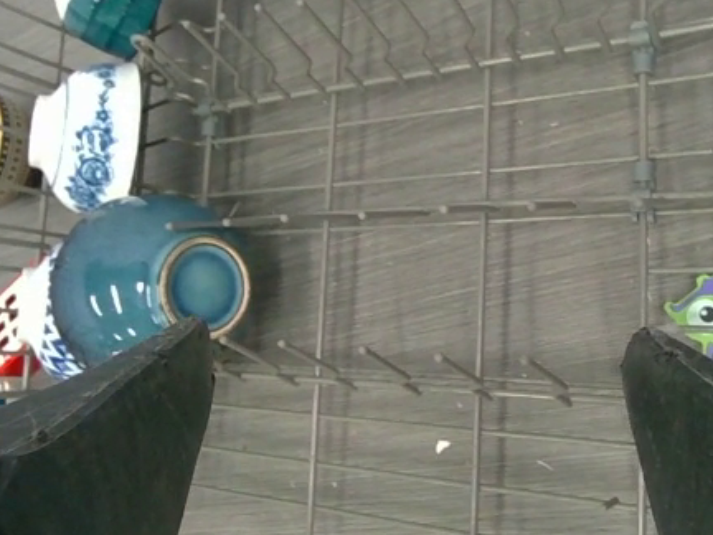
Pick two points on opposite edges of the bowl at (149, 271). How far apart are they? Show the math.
Actual span: about 11.1 cm
Edge pixels: (50, 294), (245, 251)
Apparent span = sqrt((245 - 50)^2 + (294 - 251)^2) = 200 px
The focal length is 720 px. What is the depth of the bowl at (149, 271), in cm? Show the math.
Distance from the camera = focal length * actual span / apparent span = 720 * 11.1 / 200 = 40.0 cm
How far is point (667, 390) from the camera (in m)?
0.122
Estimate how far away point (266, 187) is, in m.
0.526
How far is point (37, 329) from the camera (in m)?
0.446
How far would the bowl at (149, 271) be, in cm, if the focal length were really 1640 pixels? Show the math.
Distance from the camera = focal length * actual span / apparent span = 1640 * 11.1 / 200 = 91.0 cm
